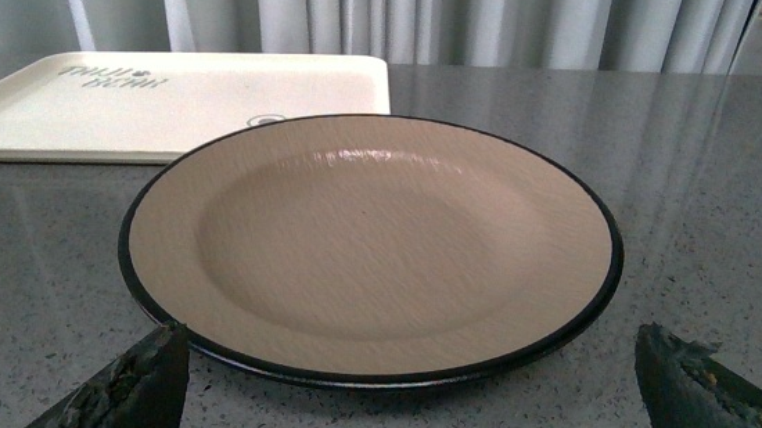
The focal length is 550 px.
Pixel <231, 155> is 4.9 centimetres above the work surface.
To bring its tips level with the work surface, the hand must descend 10.7 centimetres.
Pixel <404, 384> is 4.6 centimetres above the work surface.
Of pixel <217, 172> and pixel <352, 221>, pixel <217, 172> is higher.
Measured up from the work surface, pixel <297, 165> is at 3.6 centimetres.
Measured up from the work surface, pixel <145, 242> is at 4.7 centimetres.
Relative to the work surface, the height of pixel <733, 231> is 0.0 centimetres.
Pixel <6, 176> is 0.0 centimetres above the work surface.
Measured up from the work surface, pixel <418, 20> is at 5.0 centimetres.
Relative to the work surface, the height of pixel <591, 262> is 4.7 centimetres.
